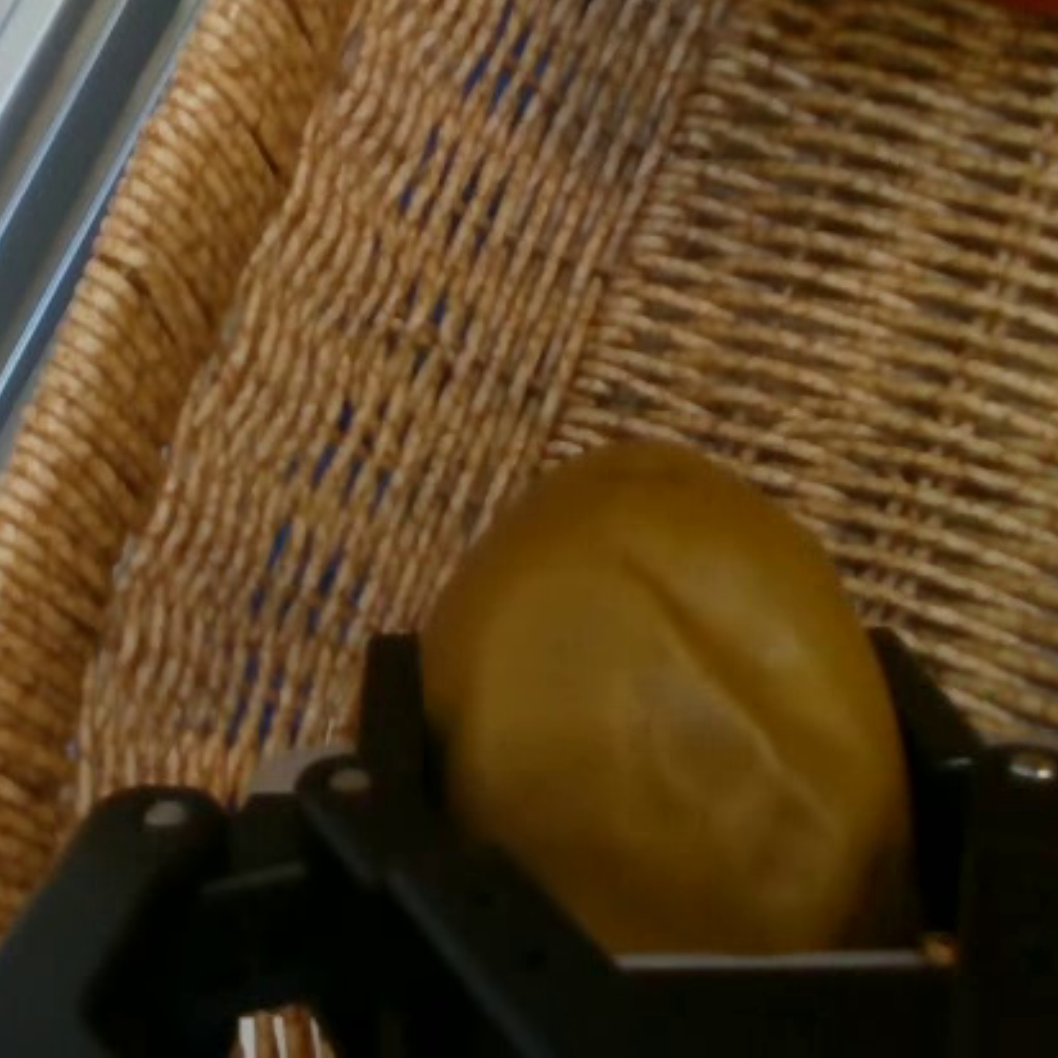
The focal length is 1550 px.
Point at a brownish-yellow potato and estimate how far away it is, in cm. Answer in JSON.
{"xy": [663, 717], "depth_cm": 14.5}
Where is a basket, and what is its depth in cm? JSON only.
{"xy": [566, 139], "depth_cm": 23.9}
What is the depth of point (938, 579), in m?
0.214
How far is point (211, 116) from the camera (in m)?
0.195
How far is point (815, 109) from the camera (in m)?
0.238
